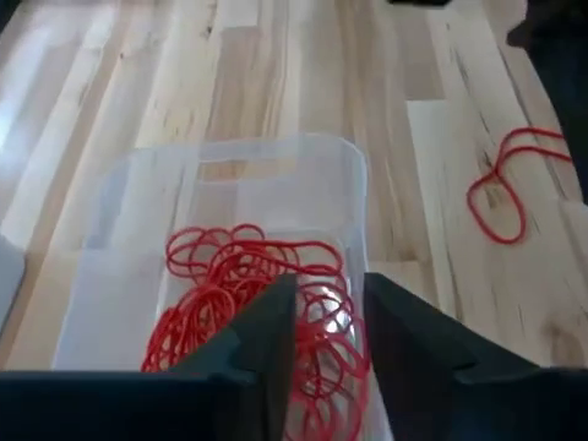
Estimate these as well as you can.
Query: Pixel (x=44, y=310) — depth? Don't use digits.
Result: Twenty-six centimetres
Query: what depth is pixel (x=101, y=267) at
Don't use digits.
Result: Twenty-seven centimetres
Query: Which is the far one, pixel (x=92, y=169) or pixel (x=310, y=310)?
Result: Pixel (x=92, y=169)
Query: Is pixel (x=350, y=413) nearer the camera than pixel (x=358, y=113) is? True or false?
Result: True
